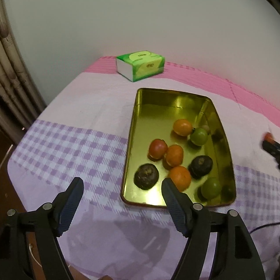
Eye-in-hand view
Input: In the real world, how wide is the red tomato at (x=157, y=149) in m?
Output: ~0.029 meters
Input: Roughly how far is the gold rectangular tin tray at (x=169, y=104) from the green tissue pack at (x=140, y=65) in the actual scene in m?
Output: ~0.150 meters
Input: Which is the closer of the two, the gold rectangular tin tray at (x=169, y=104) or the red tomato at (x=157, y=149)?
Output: the red tomato
